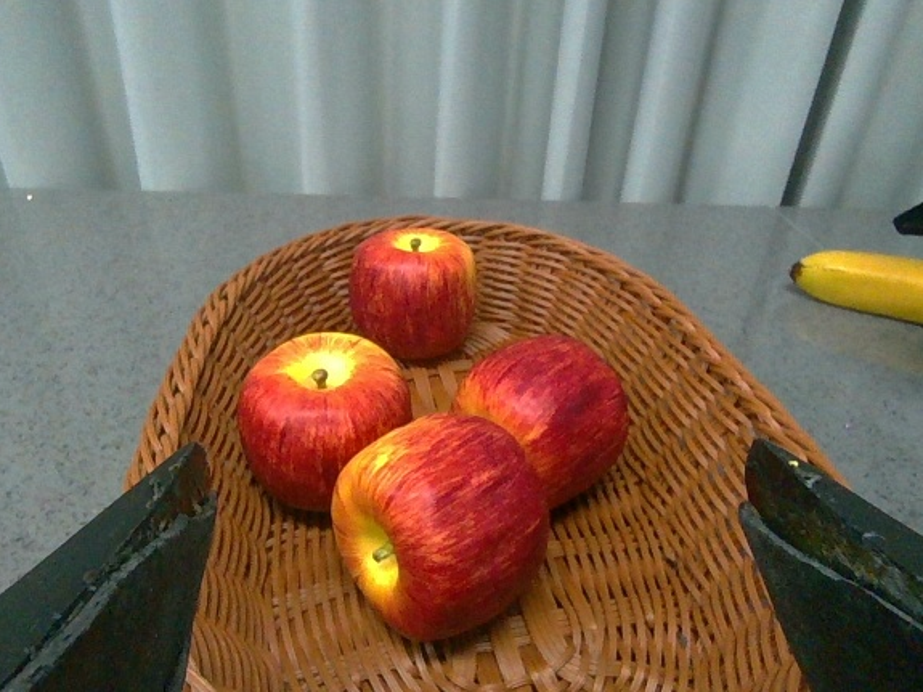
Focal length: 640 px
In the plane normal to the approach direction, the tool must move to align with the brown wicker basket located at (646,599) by 8 cm to the right and 14 cm down.
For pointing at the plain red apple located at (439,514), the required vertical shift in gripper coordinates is down.
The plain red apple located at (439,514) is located 10 cm from the end effector's fingertips.
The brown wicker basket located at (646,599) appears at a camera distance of 23 cm.
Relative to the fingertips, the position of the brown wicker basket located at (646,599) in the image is lower.
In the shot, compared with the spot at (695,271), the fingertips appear lower.
